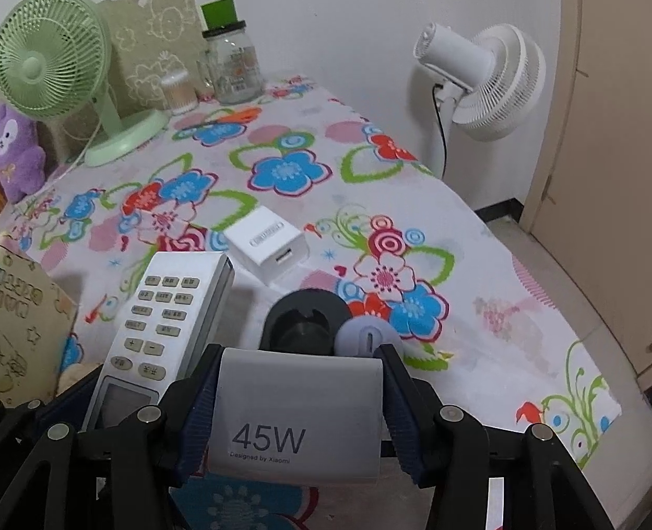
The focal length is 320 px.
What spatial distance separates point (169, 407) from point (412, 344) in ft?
0.449

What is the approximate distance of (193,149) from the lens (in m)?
0.375

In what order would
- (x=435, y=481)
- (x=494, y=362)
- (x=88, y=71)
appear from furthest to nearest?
1. (x=88, y=71)
2. (x=494, y=362)
3. (x=435, y=481)

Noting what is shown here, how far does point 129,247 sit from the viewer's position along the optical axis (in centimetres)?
25.7

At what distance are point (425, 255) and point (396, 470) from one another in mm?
141

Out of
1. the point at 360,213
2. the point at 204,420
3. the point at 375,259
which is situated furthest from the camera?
the point at 360,213

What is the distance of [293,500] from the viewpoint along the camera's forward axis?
0.124 meters

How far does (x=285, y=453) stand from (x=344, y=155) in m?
0.288

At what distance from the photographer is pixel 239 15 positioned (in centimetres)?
46.7

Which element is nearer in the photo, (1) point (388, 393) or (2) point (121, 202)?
(1) point (388, 393)

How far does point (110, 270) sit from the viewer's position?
0.790 feet

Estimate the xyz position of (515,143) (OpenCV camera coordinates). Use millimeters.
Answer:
(679, -428, 938)

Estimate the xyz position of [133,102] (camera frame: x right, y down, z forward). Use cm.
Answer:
(-38.0, -33.4, 50.3)

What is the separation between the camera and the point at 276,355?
106 millimetres

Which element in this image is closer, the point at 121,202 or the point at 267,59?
the point at 121,202

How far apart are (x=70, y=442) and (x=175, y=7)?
2.196ft

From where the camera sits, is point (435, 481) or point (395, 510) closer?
point (435, 481)

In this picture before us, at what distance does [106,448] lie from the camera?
0.190 ft

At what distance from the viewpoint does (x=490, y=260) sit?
20.9 cm

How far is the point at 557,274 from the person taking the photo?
104.2cm

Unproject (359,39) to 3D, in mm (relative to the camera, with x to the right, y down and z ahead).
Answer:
(84, -493, 579)

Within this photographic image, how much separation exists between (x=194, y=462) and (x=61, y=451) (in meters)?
0.037

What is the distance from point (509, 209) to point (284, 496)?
55.50 inches
